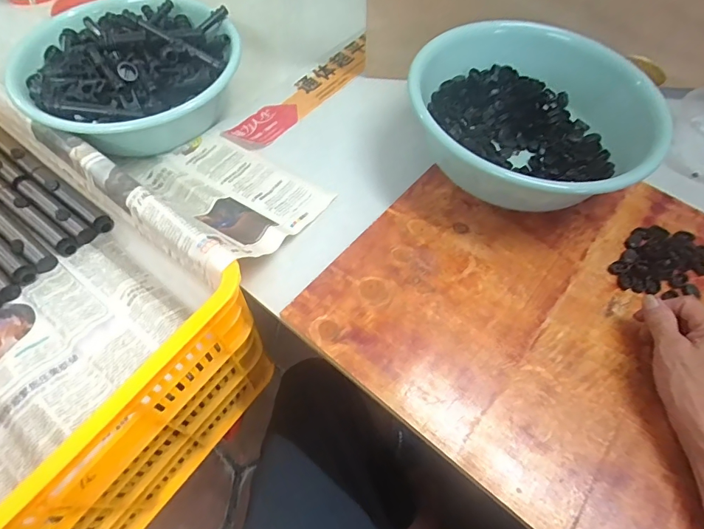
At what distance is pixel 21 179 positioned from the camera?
2.038ft

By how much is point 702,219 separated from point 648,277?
0.419ft

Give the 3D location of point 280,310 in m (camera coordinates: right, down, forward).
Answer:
(-0.078, 0.050, 0.466)

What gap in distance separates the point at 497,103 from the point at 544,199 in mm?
191

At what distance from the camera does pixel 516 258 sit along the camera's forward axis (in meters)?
0.499

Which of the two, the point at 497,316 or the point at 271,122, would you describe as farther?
the point at 271,122

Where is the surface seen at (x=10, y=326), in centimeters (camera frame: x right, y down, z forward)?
(-41.8, 7.6, 52.5)

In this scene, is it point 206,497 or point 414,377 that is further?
point 206,497

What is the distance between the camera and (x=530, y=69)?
0.605 meters

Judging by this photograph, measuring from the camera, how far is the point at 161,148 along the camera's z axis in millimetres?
583

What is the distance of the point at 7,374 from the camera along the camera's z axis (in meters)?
0.492

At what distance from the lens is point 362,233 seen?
1.694 feet

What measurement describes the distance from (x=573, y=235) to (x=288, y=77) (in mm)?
507

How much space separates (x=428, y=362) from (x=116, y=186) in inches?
15.31

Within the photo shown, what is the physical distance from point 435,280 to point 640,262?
0.241 m

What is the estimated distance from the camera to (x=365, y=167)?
0.595 metres

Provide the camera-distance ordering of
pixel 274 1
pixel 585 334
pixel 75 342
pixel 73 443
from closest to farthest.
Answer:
pixel 73 443 → pixel 585 334 → pixel 75 342 → pixel 274 1

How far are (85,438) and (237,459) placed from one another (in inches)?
27.20

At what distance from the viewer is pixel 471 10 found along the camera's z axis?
62.6 centimetres

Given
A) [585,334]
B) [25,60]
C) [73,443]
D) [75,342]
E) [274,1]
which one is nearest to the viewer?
[73,443]

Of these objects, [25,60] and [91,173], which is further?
[25,60]

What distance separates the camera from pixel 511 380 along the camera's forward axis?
42.5 cm

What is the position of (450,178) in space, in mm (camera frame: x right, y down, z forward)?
(124, -109, 542)
